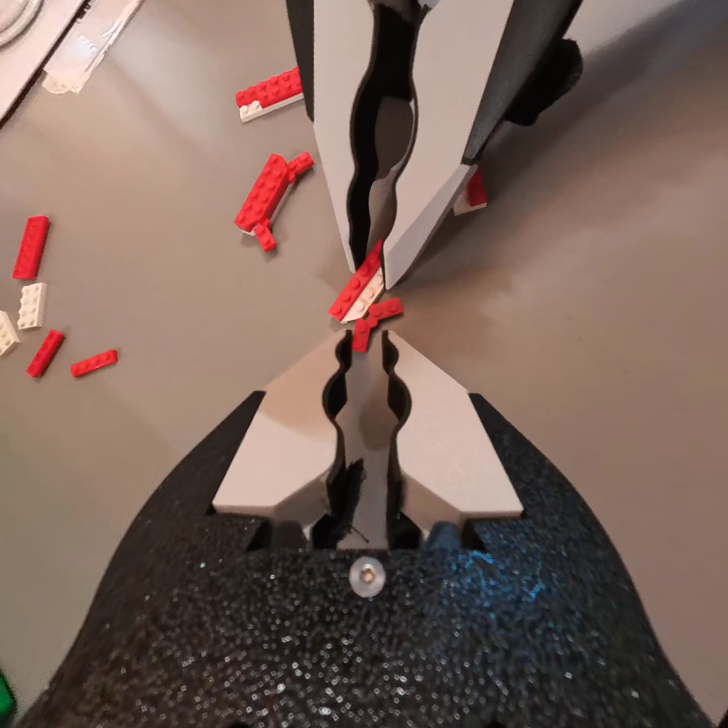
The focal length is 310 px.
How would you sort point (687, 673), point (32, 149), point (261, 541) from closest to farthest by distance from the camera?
point (261, 541) < point (687, 673) < point (32, 149)

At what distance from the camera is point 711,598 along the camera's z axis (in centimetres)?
11.0

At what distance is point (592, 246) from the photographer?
14.1 centimetres

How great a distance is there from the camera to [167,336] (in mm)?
186

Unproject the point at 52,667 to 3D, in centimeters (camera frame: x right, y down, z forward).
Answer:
(-16.6, 16.2, 16.3)

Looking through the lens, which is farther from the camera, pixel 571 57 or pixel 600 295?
pixel 600 295

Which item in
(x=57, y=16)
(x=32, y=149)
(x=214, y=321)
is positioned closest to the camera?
(x=214, y=321)

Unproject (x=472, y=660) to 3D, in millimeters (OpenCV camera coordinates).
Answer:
(15, 40, 41)

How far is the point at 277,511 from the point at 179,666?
25 mm

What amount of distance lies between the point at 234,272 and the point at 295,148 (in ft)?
0.28

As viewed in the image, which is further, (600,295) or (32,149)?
(32,149)

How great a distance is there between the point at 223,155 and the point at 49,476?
23.0 cm

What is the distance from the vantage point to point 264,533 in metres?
0.06

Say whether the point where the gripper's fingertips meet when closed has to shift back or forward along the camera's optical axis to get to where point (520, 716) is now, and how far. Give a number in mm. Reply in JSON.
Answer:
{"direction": "back", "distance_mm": 115}

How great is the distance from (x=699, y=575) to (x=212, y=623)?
164 mm

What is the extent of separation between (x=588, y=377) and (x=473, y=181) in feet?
0.36

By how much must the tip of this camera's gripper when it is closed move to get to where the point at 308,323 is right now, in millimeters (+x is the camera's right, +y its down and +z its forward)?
(-30, -7, 15)

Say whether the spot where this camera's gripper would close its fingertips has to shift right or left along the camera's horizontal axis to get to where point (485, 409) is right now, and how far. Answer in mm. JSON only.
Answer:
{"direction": "right", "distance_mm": 35}

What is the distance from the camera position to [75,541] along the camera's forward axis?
0.17 m

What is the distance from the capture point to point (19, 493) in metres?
0.19

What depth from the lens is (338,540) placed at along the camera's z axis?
0.468ft

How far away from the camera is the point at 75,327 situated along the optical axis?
20.4 centimetres

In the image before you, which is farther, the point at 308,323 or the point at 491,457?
the point at 308,323

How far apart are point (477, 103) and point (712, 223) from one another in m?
0.12

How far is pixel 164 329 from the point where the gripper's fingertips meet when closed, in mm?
128

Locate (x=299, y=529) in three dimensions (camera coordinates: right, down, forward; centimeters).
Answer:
(-1.2, 3.2, 5.9)

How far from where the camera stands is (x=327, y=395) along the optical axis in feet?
0.31
